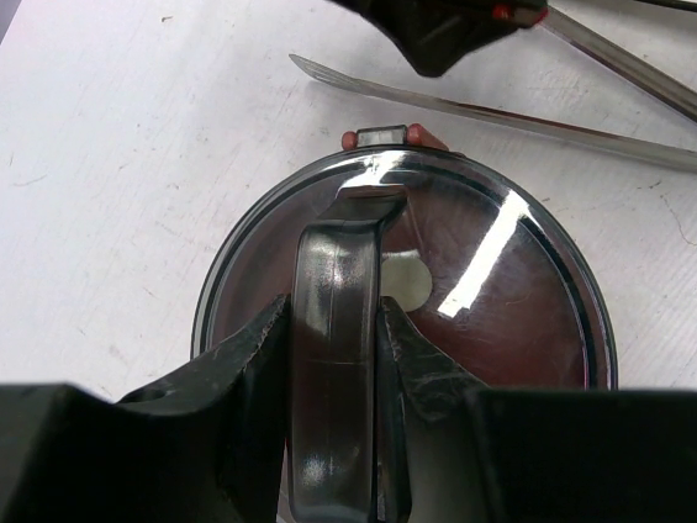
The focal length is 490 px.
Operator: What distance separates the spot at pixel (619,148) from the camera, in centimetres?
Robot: The spot at pixel (619,148) sits about 26cm away.
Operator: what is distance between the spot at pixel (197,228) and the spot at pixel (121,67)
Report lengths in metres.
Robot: Somewhere around 0.16m.
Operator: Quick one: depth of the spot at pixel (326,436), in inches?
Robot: Roughly 5in from the viewpoint.
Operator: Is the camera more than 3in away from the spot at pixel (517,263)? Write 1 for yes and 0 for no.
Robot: 1
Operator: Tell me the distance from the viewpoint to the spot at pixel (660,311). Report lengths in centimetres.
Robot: Estimated at 26cm.
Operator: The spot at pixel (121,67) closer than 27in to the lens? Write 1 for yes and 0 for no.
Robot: 1
